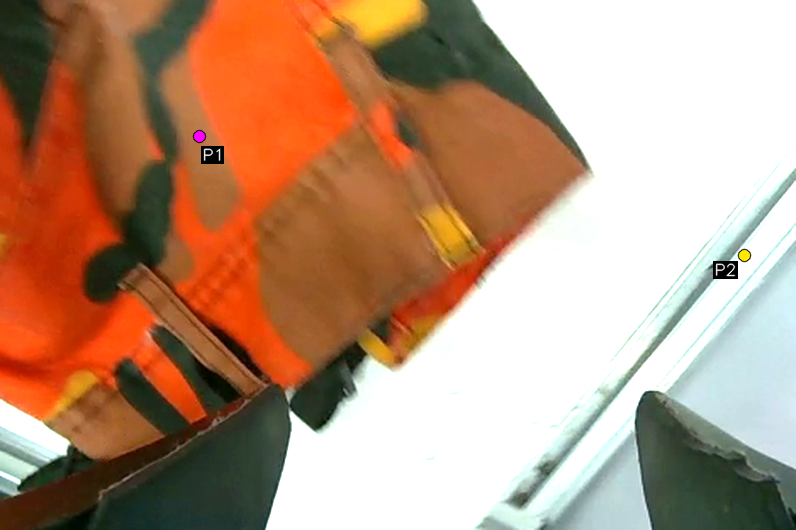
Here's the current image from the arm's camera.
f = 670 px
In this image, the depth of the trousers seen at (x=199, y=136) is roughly 7.1 inches.
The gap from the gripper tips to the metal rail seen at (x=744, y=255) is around 5.2 inches.
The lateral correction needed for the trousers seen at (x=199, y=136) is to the left.
